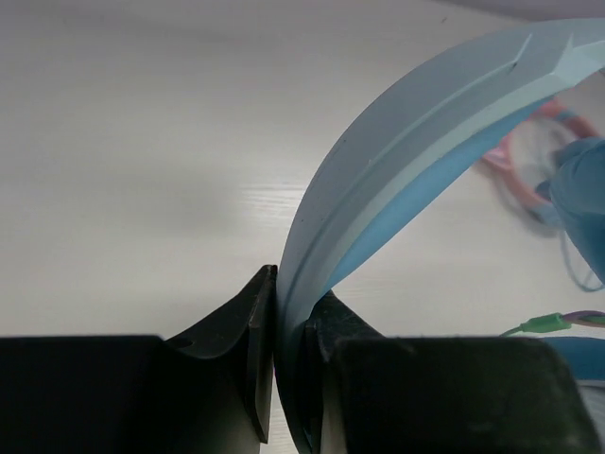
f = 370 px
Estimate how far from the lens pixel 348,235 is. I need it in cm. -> 8.8
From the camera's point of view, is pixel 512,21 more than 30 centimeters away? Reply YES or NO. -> YES
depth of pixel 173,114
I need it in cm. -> 41.9
